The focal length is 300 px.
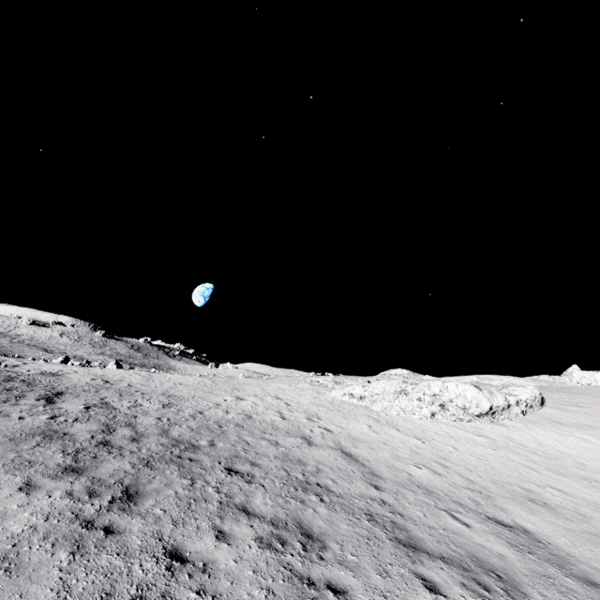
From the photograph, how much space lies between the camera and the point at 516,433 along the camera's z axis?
1791 centimetres

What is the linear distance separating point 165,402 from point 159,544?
13709 millimetres

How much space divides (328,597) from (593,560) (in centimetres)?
790

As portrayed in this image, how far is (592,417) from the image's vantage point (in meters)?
20.0

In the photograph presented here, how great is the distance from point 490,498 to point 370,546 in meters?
6.53

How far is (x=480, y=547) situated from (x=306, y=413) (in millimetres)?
12774

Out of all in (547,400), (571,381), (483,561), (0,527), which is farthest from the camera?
(571,381)

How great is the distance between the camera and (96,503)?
20.0ft

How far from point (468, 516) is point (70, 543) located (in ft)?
32.9

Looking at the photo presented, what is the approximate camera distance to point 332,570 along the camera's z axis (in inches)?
223

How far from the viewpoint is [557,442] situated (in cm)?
1684

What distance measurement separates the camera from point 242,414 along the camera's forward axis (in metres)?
17.4

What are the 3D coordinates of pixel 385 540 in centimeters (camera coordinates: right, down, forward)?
(200, 560, 698)

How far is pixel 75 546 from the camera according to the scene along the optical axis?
489 centimetres

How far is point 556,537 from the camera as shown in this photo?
859cm

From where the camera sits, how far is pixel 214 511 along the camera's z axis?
6.77 m

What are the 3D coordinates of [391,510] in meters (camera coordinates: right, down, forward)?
(2.60, 5.98, 8.52)

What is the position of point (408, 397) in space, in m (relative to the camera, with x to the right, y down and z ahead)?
(7.61, 6.82, 21.08)

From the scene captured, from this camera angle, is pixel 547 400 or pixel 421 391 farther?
pixel 547 400

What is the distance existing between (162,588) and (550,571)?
28.0 feet

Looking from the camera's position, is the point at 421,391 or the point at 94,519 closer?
the point at 94,519

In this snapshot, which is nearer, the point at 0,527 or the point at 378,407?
the point at 0,527

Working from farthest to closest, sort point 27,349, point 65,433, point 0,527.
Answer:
1. point 27,349
2. point 65,433
3. point 0,527
